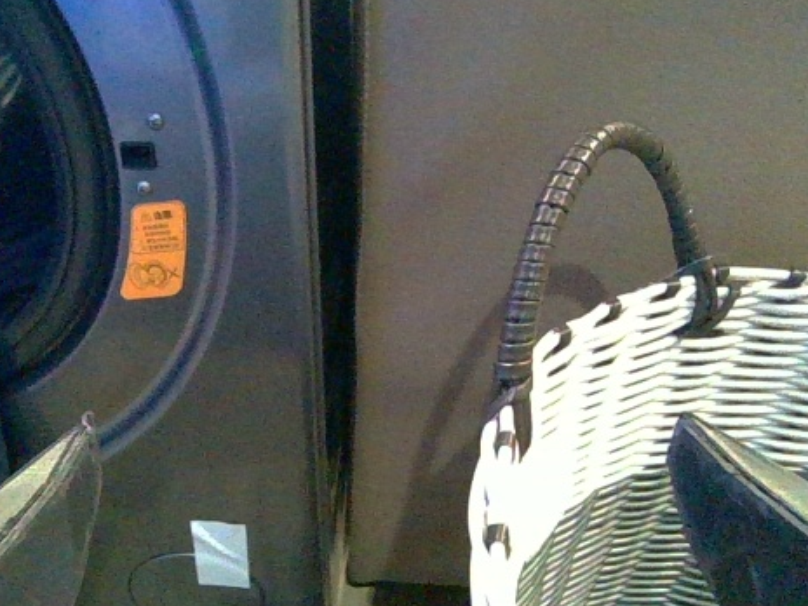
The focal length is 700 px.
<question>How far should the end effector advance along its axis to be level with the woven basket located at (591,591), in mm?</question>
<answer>Still 189 mm.</answer>
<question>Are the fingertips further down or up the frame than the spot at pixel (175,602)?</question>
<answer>In the frame, the fingertips appear further up.</answer>
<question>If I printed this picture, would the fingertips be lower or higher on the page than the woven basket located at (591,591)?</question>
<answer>The fingertips are higher in the picture.</answer>
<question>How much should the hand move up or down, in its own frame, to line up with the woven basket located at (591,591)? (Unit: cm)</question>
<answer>You'd move 29.7 cm down.</answer>
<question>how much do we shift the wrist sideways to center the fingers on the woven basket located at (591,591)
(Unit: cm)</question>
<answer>I'd say 15.9 cm to the right.</answer>
